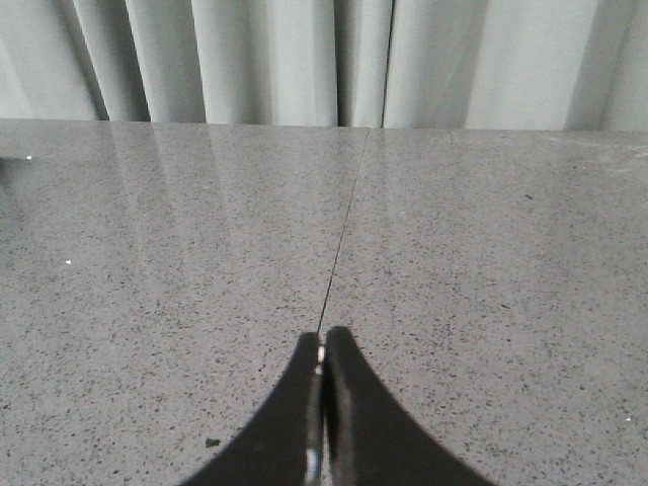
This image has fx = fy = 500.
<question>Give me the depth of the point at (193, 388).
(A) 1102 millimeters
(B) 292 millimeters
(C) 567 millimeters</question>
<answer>(B) 292 millimeters</answer>
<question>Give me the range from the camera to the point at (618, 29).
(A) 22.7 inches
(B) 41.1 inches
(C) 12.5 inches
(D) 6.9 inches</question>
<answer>(A) 22.7 inches</answer>
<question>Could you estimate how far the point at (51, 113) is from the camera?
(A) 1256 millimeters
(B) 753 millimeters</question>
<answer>(B) 753 millimeters</answer>
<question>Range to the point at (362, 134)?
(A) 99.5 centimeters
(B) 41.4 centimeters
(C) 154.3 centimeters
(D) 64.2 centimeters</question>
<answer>(D) 64.2 centimeters</answer>
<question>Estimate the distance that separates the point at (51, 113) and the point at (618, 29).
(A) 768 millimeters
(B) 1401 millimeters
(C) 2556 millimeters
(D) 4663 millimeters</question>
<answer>(A) 768 millimeters</answer>
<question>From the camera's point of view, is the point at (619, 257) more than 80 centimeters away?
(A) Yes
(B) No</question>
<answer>(B) No</answer>
